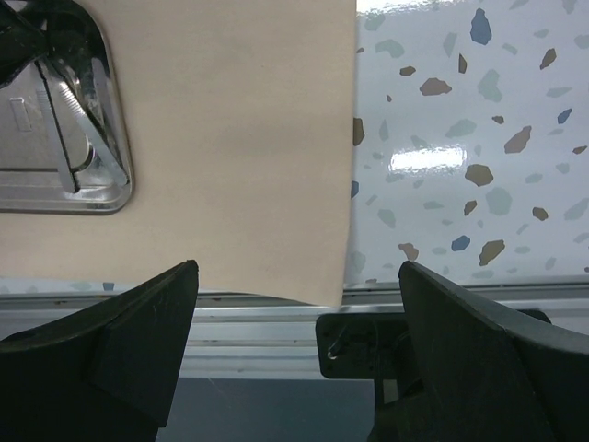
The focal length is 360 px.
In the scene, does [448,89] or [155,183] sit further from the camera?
[155,183]

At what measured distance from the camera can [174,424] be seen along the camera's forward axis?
423 millimetres

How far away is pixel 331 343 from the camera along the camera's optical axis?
33.8cm

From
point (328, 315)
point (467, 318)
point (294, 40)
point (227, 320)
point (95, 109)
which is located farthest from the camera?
point (227, 320)

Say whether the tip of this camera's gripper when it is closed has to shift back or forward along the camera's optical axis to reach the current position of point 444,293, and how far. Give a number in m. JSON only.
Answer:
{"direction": "back", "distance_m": 0.044}

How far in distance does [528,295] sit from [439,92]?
0.187 metres

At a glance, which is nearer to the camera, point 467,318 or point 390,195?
point 467,318

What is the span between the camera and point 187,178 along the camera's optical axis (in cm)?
29.9

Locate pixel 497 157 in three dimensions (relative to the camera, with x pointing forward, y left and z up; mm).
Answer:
(265, -144, 51)

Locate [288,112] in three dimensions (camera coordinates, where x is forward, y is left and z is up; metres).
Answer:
(0.269, 0.010, 0.085)

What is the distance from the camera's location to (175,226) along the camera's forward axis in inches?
12.51

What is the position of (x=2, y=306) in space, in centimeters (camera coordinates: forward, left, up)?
(38.7, 32.4, -8.6)

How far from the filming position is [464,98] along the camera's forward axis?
0.253 m

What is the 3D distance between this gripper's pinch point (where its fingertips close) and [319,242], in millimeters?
153

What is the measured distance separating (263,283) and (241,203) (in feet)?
0.247

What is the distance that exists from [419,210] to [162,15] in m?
0.238

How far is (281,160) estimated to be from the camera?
0.283 m

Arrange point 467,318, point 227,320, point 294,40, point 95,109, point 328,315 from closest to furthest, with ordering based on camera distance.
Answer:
1. point 467,318
2. point 294,40
3. point 95,109
4. point 328,315
5. point 227,320

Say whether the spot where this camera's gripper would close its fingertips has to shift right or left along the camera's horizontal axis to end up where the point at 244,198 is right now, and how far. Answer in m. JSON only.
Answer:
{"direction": "left", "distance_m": 0.046}

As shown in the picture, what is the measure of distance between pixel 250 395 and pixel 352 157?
27.4 cm

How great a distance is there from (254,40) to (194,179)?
116 mm

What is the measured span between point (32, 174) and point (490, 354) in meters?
0.371

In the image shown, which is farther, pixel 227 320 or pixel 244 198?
pixel 227 320

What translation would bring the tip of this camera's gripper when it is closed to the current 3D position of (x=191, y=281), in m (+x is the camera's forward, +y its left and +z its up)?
(-0.008, 0.042, -0.003)

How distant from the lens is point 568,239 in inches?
11.10

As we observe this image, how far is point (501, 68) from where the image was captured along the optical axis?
9.55 inches

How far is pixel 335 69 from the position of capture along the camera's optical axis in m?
0.254
